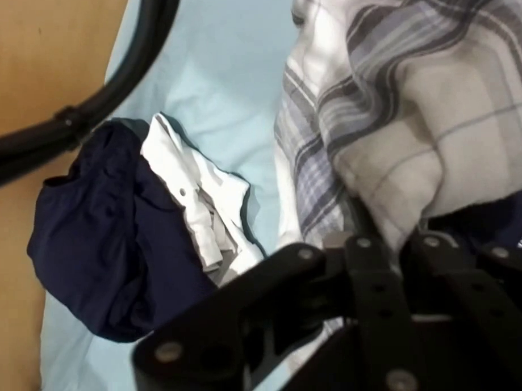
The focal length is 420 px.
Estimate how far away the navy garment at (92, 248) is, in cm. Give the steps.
True size ≈ 18.0 cm
Edge pixels: (40, 280), (172, 200)
Size in pixels = √((172 - 40)² + (280 - 200)²) = 154 px
Depth = focal length · true size / size in pixels = 420 · 18.0 / 154 = 49.1 cm
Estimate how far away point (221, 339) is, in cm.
8.8
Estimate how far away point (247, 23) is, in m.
0.41
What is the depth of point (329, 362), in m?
0.08
